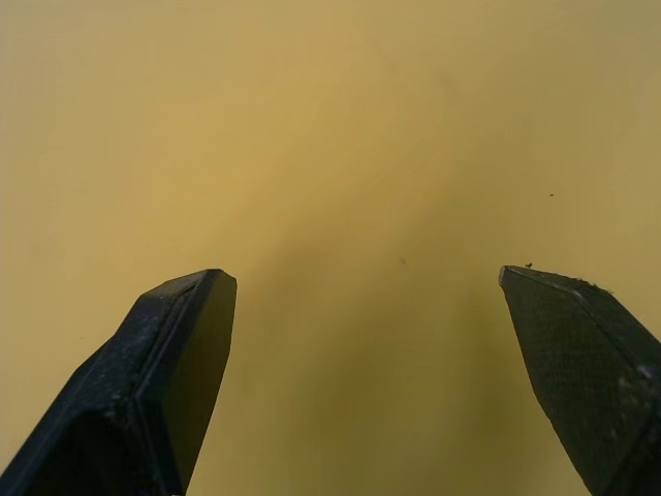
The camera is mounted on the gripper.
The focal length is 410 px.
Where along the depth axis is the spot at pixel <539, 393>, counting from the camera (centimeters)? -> The spot at pixel <539, 393> sits about 8 cm away.
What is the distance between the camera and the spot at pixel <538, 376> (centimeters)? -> Roughly 9 cm.
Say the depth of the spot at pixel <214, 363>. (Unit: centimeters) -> Approximately 8 cm.
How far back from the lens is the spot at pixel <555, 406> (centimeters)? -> The camera is 8 cm from the spot at pixel <555, 406>.
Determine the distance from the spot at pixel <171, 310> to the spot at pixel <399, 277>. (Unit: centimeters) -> Around 7 cm.
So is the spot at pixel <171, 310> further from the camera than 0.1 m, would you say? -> No.
